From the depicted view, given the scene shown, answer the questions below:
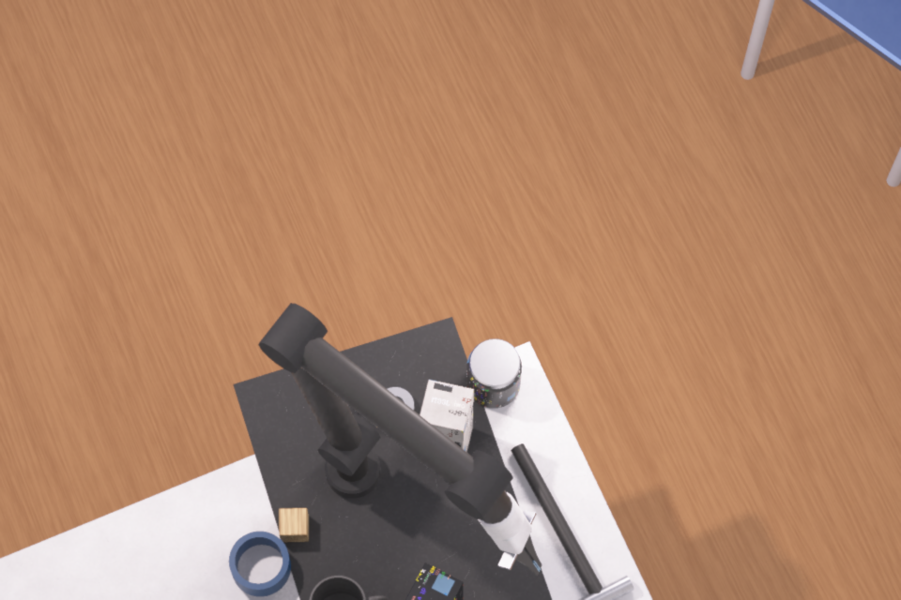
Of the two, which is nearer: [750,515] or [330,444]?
[330,444]

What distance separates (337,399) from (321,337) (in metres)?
0.18

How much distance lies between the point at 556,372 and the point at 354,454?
104.1 cm

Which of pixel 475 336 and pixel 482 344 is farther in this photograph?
pixel 475 336

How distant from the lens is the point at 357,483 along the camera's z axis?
3.61m

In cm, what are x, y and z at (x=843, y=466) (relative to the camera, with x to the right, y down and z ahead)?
(77.0, 32.7, 437.3)

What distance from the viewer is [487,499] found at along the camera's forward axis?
3.17 meters

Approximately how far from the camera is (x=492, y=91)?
467.0cm

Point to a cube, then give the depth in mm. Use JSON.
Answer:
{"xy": [294, 525], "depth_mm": 3572}

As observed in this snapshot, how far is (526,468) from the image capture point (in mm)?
3628

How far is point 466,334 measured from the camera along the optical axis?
176.12 inches

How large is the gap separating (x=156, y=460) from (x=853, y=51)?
169.0cm

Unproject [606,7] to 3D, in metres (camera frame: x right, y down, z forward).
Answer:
(0.332, -0.624, 4.743)

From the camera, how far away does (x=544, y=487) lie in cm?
361.8

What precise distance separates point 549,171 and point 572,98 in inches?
6.82

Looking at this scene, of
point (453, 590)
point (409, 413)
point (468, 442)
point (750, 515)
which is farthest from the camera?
point (750, 515)

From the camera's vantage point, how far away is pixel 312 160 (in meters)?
4.61

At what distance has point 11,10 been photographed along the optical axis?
4.74 meters
